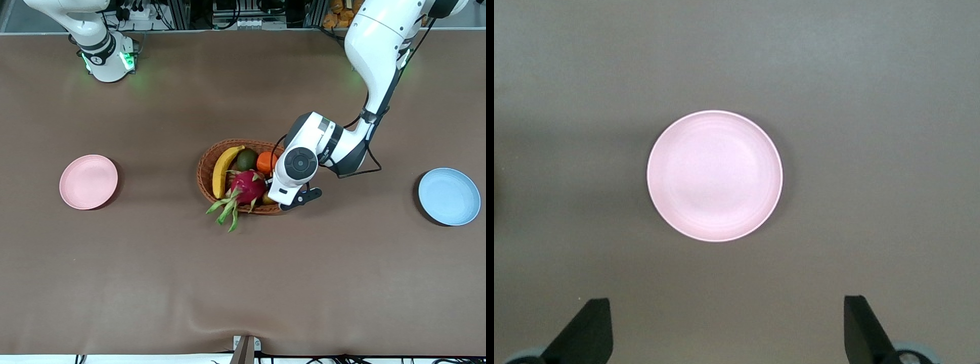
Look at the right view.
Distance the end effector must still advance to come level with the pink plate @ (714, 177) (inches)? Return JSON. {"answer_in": 17}
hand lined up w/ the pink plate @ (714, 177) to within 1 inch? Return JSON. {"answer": false}
